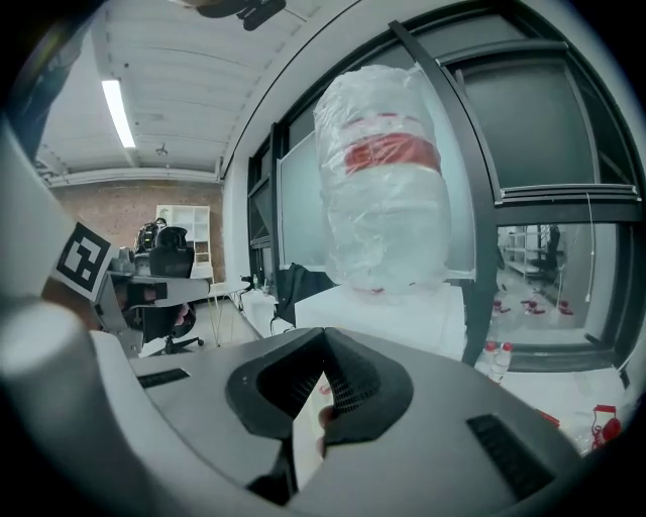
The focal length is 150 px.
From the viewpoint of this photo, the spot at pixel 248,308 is 1.62 meters away.
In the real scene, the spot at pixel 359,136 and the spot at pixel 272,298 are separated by 1.81 meters, point to point.
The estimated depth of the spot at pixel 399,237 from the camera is 0.19 meters.
